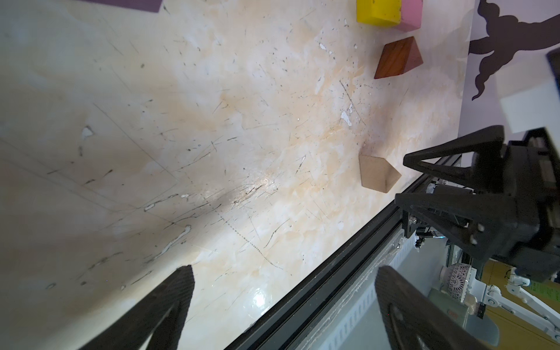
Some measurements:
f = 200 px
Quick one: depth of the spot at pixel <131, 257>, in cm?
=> about 9.9 cm
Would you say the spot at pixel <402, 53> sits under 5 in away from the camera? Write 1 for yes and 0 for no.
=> 0
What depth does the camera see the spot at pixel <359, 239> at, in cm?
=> about 24.5 cm
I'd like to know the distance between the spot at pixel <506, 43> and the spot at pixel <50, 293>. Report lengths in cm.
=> about 80.9 cm
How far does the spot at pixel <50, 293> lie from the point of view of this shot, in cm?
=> about 8.3 cm
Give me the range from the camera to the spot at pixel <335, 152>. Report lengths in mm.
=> about 193 mm
